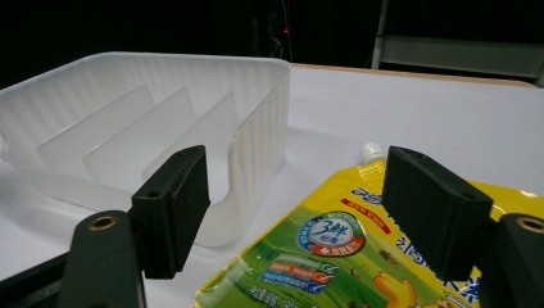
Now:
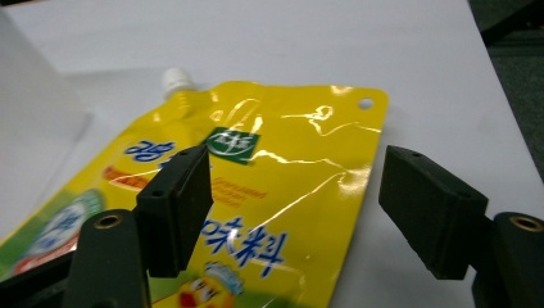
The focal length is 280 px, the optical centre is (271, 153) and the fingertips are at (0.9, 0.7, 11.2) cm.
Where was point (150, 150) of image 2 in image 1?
[371, 197]
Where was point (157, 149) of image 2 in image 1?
[374, 197]
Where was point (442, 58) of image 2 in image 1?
out of view
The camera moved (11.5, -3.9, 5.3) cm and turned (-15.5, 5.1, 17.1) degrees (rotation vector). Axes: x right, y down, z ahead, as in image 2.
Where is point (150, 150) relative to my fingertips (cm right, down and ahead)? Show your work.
In image 1: (371, 197)
Lens distortion: small
Without the rotation = (371, 197) rotated by (15.5, -5.1, -17.1) degrees = (342, 95)
Parallax in x = 342 − 150 = 192 px
Pixels from centre = 342 − 271 = 71 px
Depth = (focal length × move right − pixels from centre × move ahead) ÷ parallax = (280 × 11.5 − 71 × 5.3) ÷ 192 = (3220 − 376.3) ÷ 192 = 2843.7 ÷ 192 = 14.8 cm
Right of the camera = (x − centre x) × depth ÷ focal length = (150 − 271) × 14.8 ÷ 280 = -6.4 cm
Down from the camera = (y − centre y) × depth ÷ focal length = (150 − 153) × 14.8 ÷ 280 = -0.2 cm
Offset = (right, down, depth) − fingertips = (-6.4, -0.2, 14.8) − (0.9, 0.7, 11.2) = (-7.3, -0.9, 3.6) cm
If I closed now, would that point be between the fingertips? no
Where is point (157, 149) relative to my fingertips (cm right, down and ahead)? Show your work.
In image 1: (374, 197)
Lens distortion: small
Without the rotation = (374, 197) rotated by (15.5, -5.1, -17.1) degrees = (344, 94)
Parallax in x = 344 − 157 = 187 px
Pixels from centre = 344 − 271 = 73 px
Depth = (focal length × move right − pixels from centre × move ahead) ÷ parallax = (280 × 11.5 − 73 × 5.3) ÷ 187 = (3220 − 386.9) ÷ 187 = 2833.1 ÷ 187 = 15.2 cm
Right of the camera = (x − centre x) × depth ÷ focal length = (157 − 271) × 15.2 ÷ 280 = -6.2 cm
Down from the camera = (y − centre y) × depth ÷ focal length = (149 − 153) × 15.2 ÷ 280 = -0.2 cm
Offset = (right, down, depth) − fingertips = (-6.2, -0.2, 15.2) − (0.9, 0.7, 11.2) = (-7.1, -0.9, 4.0) cm
If I closed now, would that point be between the fingertips? no
